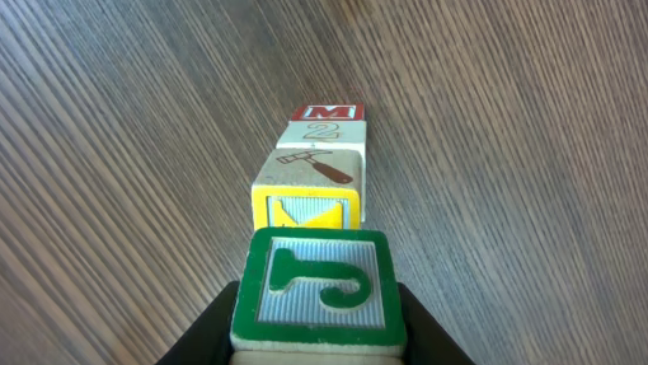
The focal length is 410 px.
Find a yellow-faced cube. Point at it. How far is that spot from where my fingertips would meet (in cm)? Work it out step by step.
Where the fingertips would meet: at (317, 303), depth: about 9.5 cm
Yellow-faced cube: at (306, 185), depth: about 11.3 cm
Forward = object depth - fingertip depth = 11.3 - 9.5 = 1.8 cm
Right of the fingertips: about -0.3 cm
Down from the fingertips: about -2.6 cm
Total distance = sqrt(forward^2 + right^2 + down^2) = sqrt(1.8^2 + (-0.3)^2 + (-2.6)^2) = 3.2 cm
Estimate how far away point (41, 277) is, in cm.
25.6
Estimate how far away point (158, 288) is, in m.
0.247
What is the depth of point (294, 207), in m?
0.114
